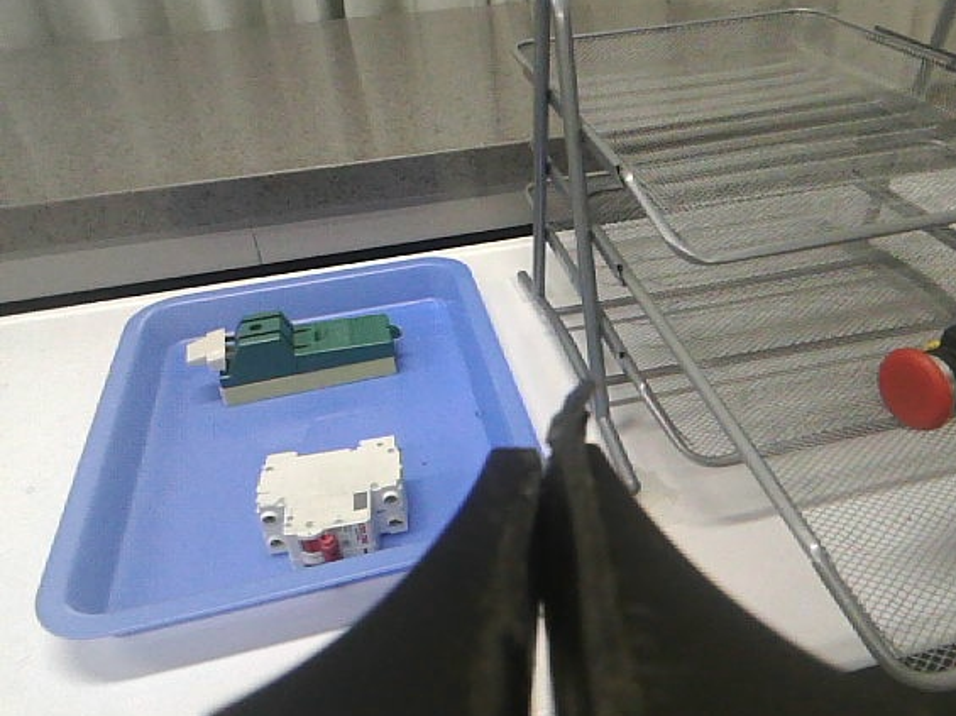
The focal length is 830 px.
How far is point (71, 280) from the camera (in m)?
0.712
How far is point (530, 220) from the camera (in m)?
0.793
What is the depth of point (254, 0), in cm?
121.9
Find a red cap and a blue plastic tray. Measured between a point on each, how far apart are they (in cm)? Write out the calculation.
Red cap: pixel (916, 383), depth ~ 36.6 cm
Blue plastic tray: pixel (159, 539), depth ~ 47.2 cm
Gap across the image ~ 39.2 cm
Depth gap = 47.2 - 36.6 = 10.6 cm
Total distance = sqrt(gap across the image**2 + depth gap**2) = sqrt(39.2**2 + 10.6**2) = 40.6 cm
